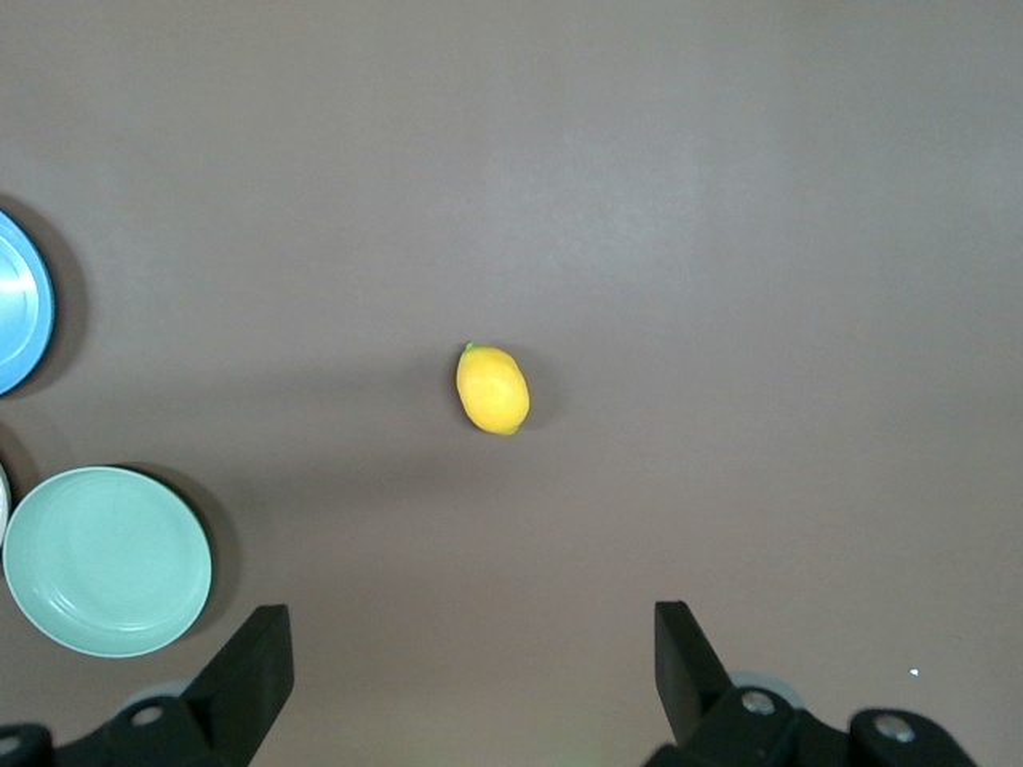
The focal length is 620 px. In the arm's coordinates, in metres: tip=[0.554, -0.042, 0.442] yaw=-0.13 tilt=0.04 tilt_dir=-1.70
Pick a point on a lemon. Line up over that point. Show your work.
Lemon: at (491, 382)
Going straight down, the gripper lands at: (498, 386)
Gap right in the picture ≈ -0.006 m
Gap up in the picture ≈ 0.003 m
Picture right, in the arm's axes = (cos(yaw), sin(yaw)) = (cos(-0.13), sin(-0.13)) = (0.992, -0.130)
Picture up, in the arm's axes = (-sin(yaw), cos(yaw)) = (0.130, 0.992)
Move = gap right × picture right + gap up × picture up = -0.006 × (0.992, -0.130) + 0.003 × (0.130, 0.992) = (-0.006, 0.004) m
Target = tip + move = (0.554, -0.042) + (-0.006, 0.004) = (0.548, -0.038) m
Length of the move = √((-0.006)² + 0.004²) = 0.007 m
Lined up before the move (within 0.02 m)? 0.007 < 0.02, so yes
